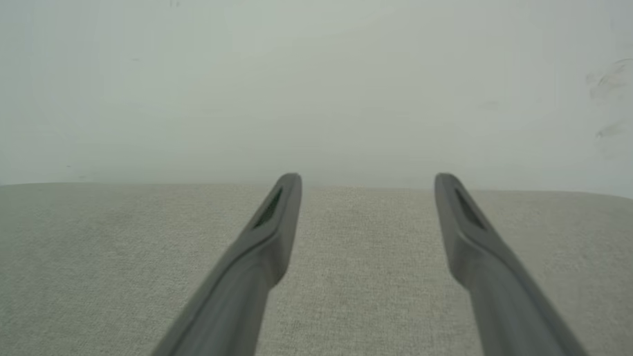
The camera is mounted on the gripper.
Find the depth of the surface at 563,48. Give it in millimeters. 478 mm
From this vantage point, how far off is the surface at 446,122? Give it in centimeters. 57.8 cm
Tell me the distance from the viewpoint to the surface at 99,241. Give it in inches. 16.2 in
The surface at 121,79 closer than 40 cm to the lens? no
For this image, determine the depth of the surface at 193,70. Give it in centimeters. 64.7 cm
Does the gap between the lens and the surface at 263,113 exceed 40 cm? yes
